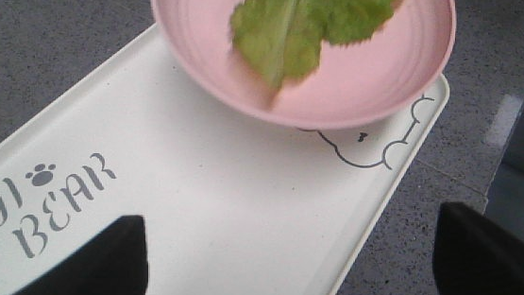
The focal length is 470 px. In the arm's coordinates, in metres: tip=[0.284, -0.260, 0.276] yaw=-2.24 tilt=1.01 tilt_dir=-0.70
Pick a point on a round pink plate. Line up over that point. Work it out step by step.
Round pink plate: at (365, 80)
Going straight down, the gripper lands: below the picture
Offset right in the picture ≈ 0.065 m
Offset up in the picture ≈ 0.174 m
Picture right, in the arm's axes = (cos(yaw), sin(yaw)) = (cos(-2.24), sin(-2.24)) = (-0.620, -0.784)
Picture up, in the arm's axes = (-sin(yaw), cos(yaw)) = (0.784, -0.620)
Move = offset right × picture right + offset up × picture up = 0.065 × (-0.620, -0.784) + 0.174 × (0.784, -0.620) = (0.096, -0.159) m
New position = tip + move = (0.284, -0.260) + (0.096, -0.159) = (0.380, -0.419) m
Distance to move = √(0.096² + (-0.159)²) = 0.186 m
Lined up before moving (within 0.02 m)? 0.186 ≥ 0.02, so no
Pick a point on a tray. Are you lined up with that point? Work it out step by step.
Tray: at (260, 212)
Going straight down, the gripper lands: below the picture
Offset right in the picture ≈ -0.007 m
Offset up in the picture ≈ 0.101 m
Picture right, in the arm's axes = (cos(yaw), sin(yaw)) = (cos(-2.24), sin(-2.24)) = (-0.620, -0.784)
Picture up, in the arm's axes = (-sin(yaw), cos(yaw)) = (0.784, -0.620)
Move = offset right × picture right + offset up × picture up = -0.007 × (-0.620, -0.784) + 0.101 × (0.784, -0.620) = (0.084, -0.057) m
New position = tip + move = (0.284, -0.260) + (0.084, -0.057) = (0.368, -0.317) m
Distance to move = √(0.084² + (-0.057)²) = 0.102 m
Lined up (within 0.02 m)? 0.102 ≥ 0.02, so no
